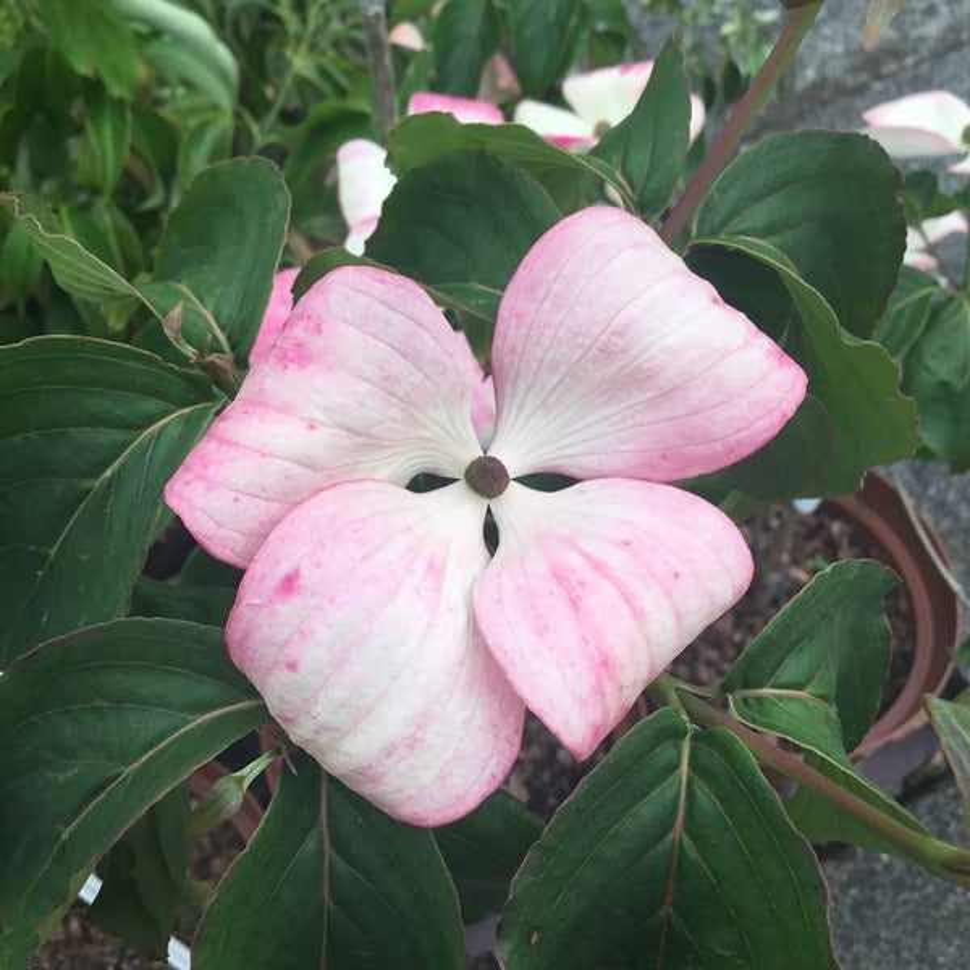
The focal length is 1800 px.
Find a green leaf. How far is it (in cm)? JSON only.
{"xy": [825, 689], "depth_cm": 38.3}
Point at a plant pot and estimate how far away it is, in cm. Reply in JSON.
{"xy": [922, 595], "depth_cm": 60.8}
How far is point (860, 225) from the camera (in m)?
0.375
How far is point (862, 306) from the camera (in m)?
0.379
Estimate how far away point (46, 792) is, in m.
0.340
